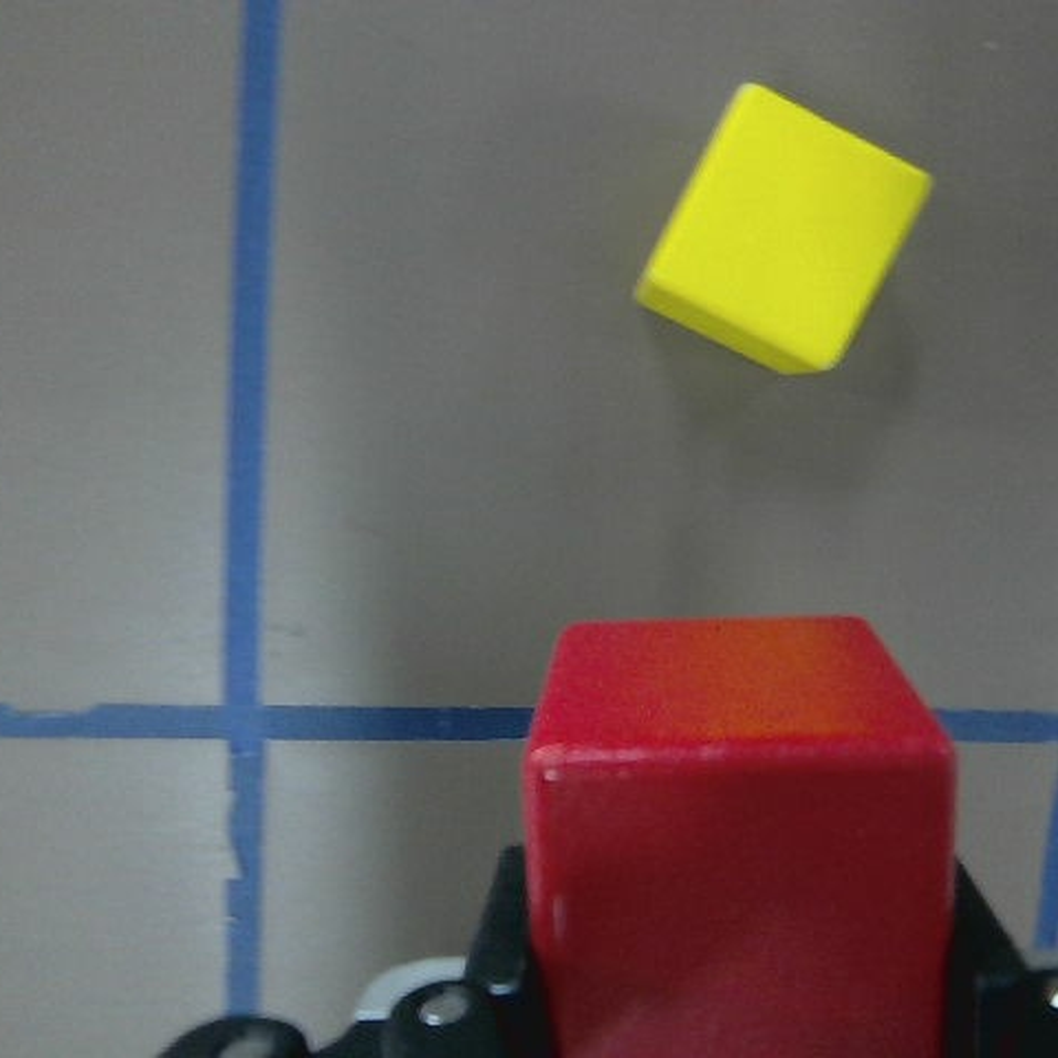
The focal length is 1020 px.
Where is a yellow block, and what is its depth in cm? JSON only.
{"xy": [792, 221], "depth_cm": 23.2}
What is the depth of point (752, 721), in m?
0.115
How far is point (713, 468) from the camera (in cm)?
28.7
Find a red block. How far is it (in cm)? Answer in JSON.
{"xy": [741, 781], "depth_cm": 10.9}
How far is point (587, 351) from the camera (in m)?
0.281
